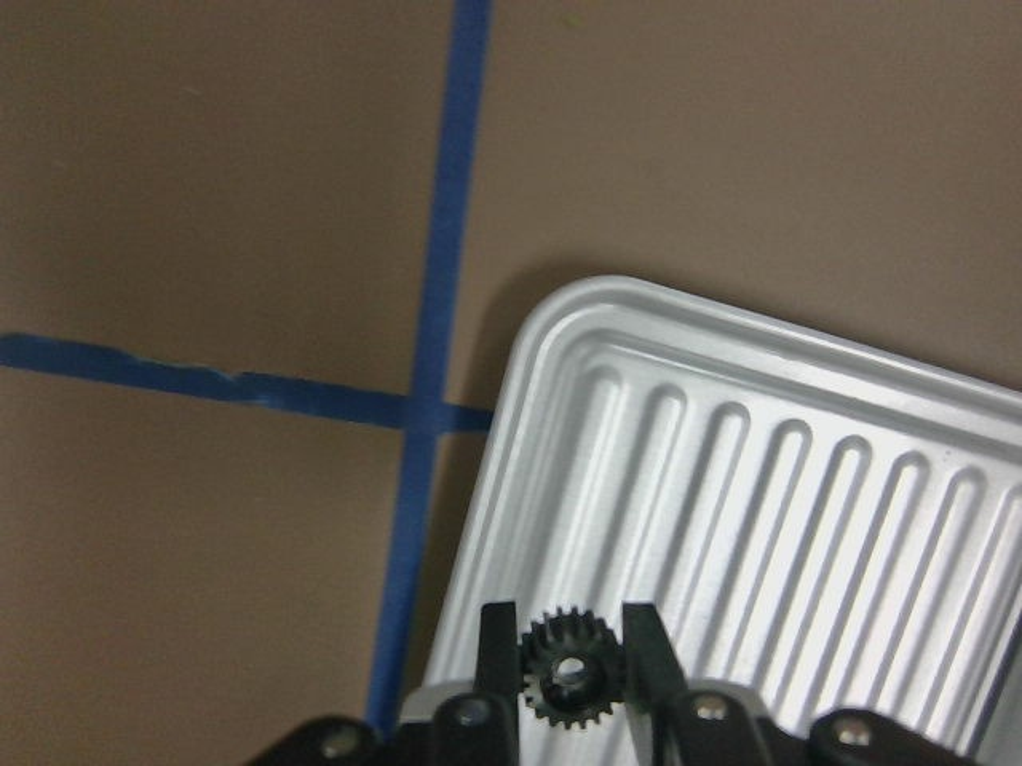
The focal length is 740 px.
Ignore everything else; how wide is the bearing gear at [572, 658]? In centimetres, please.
1.7 centimeters.
